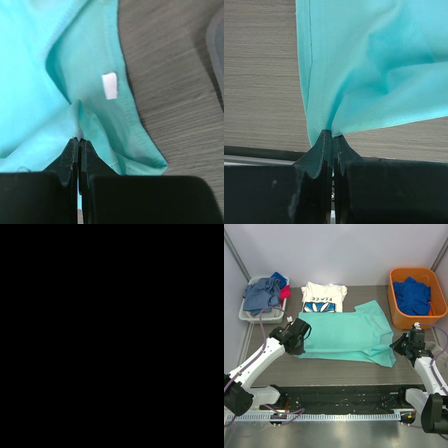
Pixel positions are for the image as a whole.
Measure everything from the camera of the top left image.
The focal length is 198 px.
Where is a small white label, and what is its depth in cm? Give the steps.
Position in the image: (110, 85)
Edges: (108, 73), (112, 98)
Apparent size = √((112 − 108)² + (98 − 73)²) = 25 px
True size ≈ 2.5 cm
Depth = focal length × true size ÷ apparent size = 198 × 2.5 ÷ 25 = 19.8 cm
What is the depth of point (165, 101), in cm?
17.8
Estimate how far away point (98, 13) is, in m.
0.190
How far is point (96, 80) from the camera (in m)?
0.205
